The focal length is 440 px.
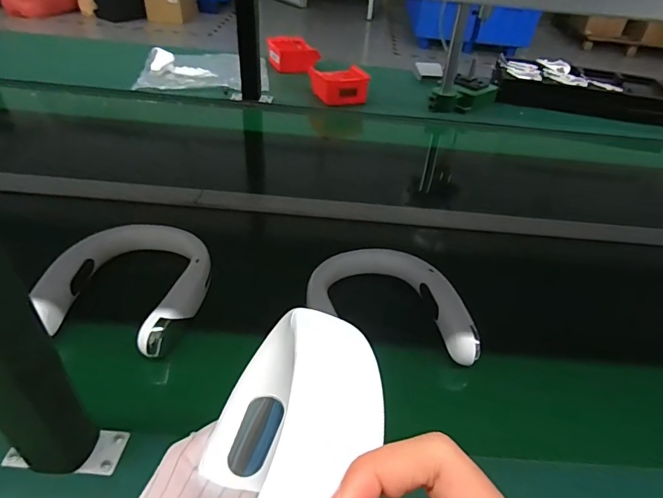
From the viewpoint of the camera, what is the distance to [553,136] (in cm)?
128.2

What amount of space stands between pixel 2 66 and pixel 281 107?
841mm

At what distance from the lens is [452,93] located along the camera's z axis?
1.13m

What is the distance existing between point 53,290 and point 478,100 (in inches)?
41.41

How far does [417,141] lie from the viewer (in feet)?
4.04

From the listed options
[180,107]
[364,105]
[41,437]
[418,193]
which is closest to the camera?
[41,437]

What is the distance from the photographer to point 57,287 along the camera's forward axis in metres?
0.54

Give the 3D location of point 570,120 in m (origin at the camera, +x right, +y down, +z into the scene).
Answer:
(0.693, -0.371, 1.256)

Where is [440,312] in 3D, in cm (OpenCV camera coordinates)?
(13.7, 8.0, 55.2)

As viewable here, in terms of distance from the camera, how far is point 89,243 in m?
0.59

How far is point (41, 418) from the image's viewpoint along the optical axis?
1.248 ft

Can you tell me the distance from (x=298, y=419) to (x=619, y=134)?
143.0cm

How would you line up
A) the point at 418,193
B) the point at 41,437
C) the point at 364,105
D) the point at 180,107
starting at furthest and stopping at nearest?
the point at 418,193 → the point at 364,105 → the point at 180,107 → the point at 41,437

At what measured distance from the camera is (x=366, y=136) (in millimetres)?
1263

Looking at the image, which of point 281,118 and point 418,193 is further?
point 418,193

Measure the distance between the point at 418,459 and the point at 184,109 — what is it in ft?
3.56

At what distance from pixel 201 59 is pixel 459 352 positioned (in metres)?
1.18

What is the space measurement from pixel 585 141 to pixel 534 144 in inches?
5.79

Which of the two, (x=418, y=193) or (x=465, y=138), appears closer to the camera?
(x=465, y=138)

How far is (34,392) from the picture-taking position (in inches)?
14.35

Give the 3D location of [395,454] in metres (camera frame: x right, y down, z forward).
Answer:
(0.023, 0.073, 0.156)

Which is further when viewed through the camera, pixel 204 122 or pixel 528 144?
pixel 528 144

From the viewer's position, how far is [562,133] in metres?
1.27
